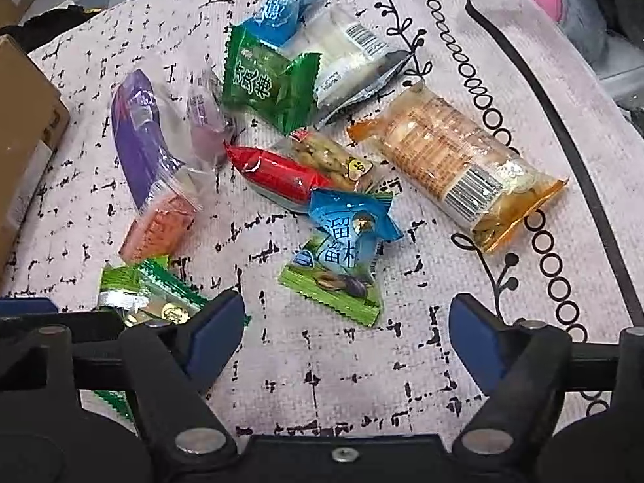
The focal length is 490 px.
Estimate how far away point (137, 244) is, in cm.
26.2
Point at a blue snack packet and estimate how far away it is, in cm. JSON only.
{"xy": [275, 21], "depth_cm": 33.3}
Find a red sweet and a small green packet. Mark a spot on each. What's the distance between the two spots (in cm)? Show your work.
Red sweet: at (271, 172), depth ~ 24.0 cm
Small green packet: at (260, 80), depth ~ 27.1 cm
Offset in the image plane ~ 5.4 cm
Depth offset = 27.1 - 24.0 = 3.1 cm
Straight-line distance = sqrt(offset in the image plane**2 + depth offset**2) = sqrt(5.4**2 + 3.1**2) = 6.2 cm
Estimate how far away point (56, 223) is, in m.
0.317
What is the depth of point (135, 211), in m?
0.304
